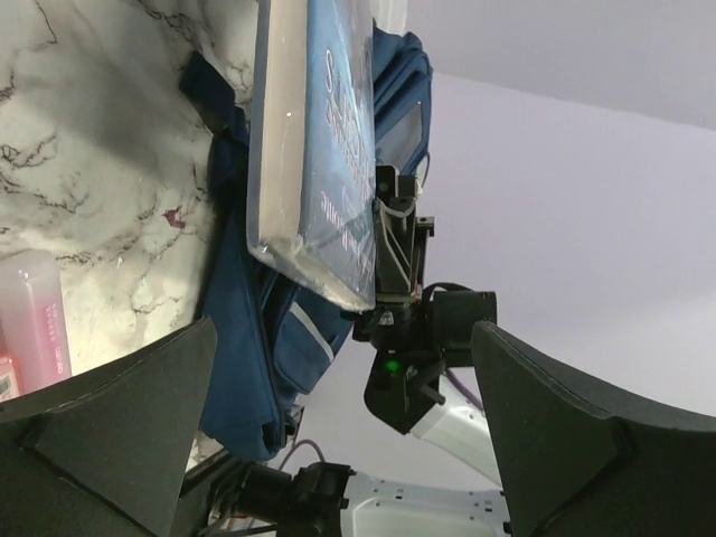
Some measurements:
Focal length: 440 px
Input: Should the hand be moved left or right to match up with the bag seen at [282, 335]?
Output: Left.
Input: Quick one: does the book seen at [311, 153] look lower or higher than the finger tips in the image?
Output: Higher.
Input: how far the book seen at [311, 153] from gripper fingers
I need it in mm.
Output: 58mm.
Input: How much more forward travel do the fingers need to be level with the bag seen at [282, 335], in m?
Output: 0.116m.
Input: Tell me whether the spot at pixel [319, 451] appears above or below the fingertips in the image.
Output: Below.
